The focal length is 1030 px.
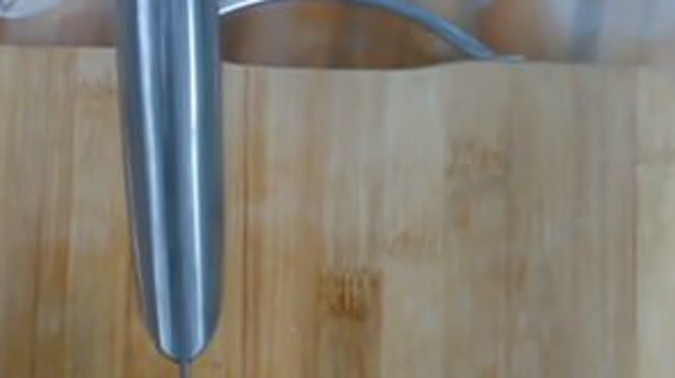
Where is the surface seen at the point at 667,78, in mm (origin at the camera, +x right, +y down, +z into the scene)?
(105, -35, 355)

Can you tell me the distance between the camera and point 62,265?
317 mm

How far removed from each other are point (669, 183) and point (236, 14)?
0.151 meters

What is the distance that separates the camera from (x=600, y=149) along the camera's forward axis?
0.345m

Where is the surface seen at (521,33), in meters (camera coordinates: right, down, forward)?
(0.061, -0.052, 0.367)

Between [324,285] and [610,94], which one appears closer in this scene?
[324,285]

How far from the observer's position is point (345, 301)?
327mm

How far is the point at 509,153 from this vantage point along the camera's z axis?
0.341 meters

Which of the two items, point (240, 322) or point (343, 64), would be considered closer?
point (240, 322)

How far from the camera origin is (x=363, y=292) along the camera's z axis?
12.91 inches

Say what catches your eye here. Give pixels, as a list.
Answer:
- knife (172, 105)

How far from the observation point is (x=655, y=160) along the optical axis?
1.142ft

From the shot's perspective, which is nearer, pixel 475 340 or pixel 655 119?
pixel 475 340

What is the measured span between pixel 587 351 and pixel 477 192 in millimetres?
60

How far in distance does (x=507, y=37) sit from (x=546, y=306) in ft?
0.308

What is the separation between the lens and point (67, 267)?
31.7 centimetres

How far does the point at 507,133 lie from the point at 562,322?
62 mm

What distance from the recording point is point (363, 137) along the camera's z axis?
0.336 meters
